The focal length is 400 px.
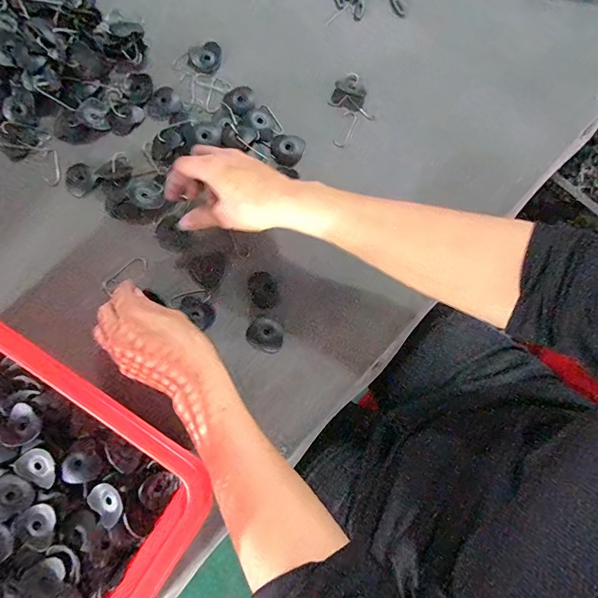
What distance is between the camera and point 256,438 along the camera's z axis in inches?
12.28

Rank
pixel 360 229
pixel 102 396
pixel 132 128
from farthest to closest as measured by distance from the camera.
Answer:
pixel 132 128 → pixel 360 229 → pixel 102 396

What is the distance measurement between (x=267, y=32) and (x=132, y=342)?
386 millimetres

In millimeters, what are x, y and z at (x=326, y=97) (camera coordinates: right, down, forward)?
(30, -226, 451)

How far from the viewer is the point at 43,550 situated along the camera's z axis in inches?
12.69

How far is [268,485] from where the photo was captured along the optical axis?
29.0cm

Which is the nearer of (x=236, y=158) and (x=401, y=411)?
(x=236, y=158)

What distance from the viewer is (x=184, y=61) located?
0.452 meters

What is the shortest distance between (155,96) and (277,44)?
15.2 cm

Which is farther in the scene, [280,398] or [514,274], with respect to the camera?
[280,398]

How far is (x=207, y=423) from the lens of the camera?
304mm

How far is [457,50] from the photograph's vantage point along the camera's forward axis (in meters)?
0.477

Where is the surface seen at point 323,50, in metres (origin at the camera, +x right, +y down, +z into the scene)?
(0.028, -0.286, 0.461)

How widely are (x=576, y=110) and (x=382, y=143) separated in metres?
0.243

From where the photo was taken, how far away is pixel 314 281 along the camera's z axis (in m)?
0.413

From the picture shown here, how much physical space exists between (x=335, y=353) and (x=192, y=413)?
6.03 inches

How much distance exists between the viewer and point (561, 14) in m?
0.503

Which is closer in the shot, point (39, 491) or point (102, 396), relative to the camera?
point (102, 396)

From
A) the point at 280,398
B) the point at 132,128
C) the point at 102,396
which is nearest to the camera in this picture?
the point at 102,396

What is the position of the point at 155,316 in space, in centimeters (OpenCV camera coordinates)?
(-11.9, 1.5, 33.2)

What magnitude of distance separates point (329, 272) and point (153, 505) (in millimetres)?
265

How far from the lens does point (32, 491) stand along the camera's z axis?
33.3 cm

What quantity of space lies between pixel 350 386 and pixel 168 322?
0.182 metres
